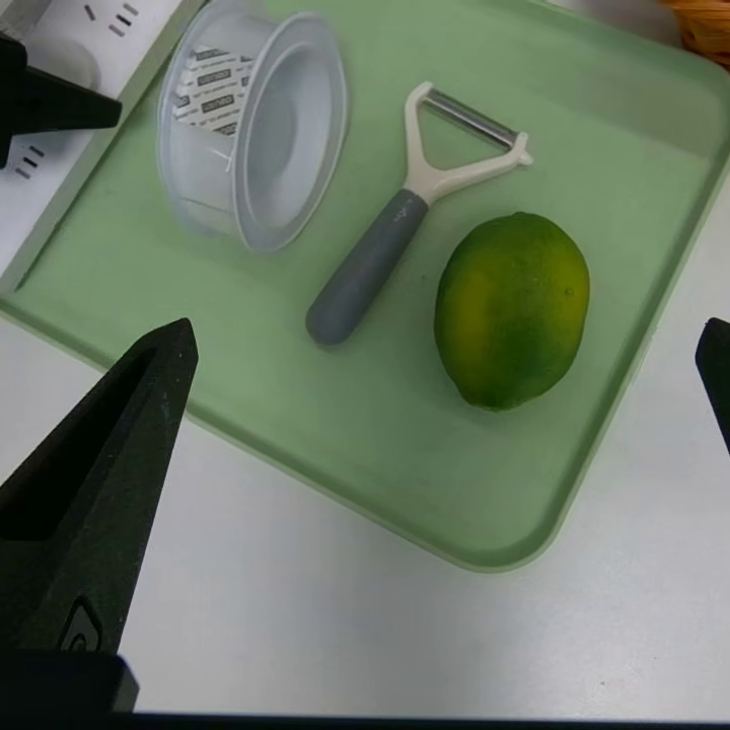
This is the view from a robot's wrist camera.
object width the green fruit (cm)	6.1
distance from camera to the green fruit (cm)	25.8
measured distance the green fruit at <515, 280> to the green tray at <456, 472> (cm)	10.2
